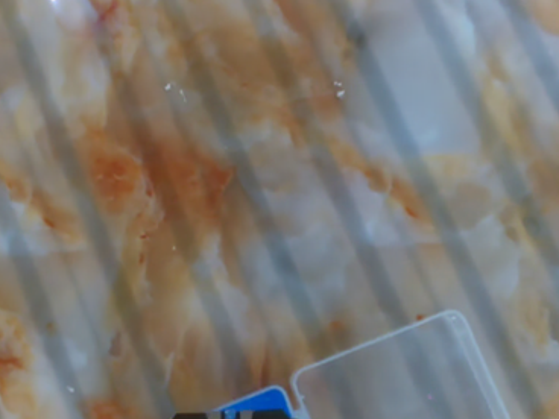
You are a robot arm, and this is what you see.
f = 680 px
What's the distance from my viewpoint to the point at (433, 114) in centimeters?
35.7 cm

What's the distance from my viewpoint to the point at (432, 64) in centimeters?
36.2 cm

What's the distance from my viewpoint to the point at (131, 310) in centimeters?
33.5 cm

